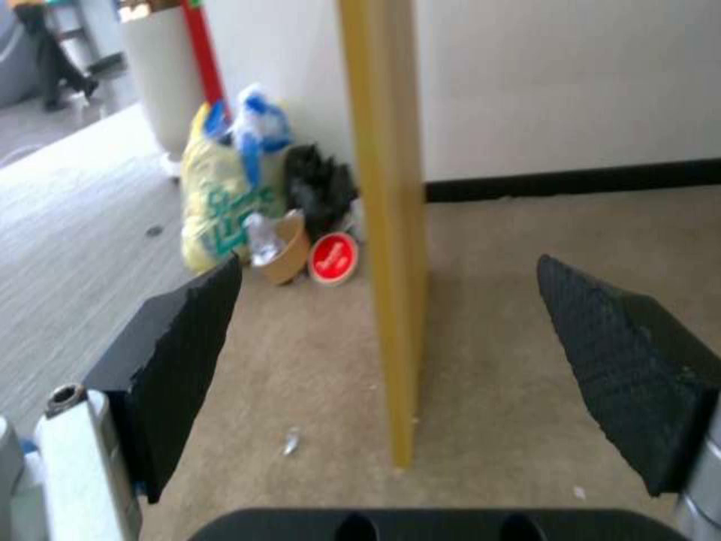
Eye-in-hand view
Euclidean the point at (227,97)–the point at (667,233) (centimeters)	113.6
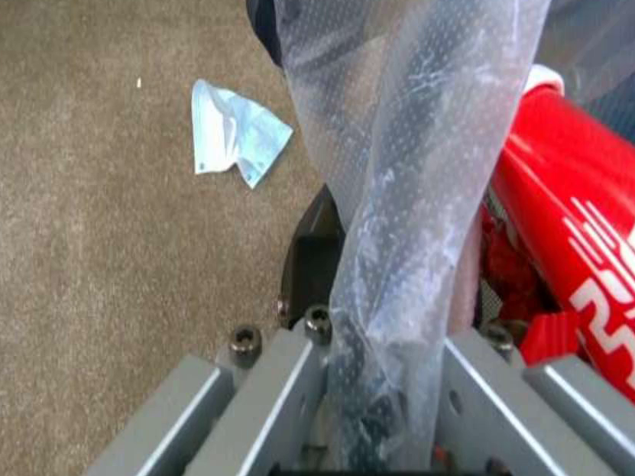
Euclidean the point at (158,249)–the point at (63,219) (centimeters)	10.9
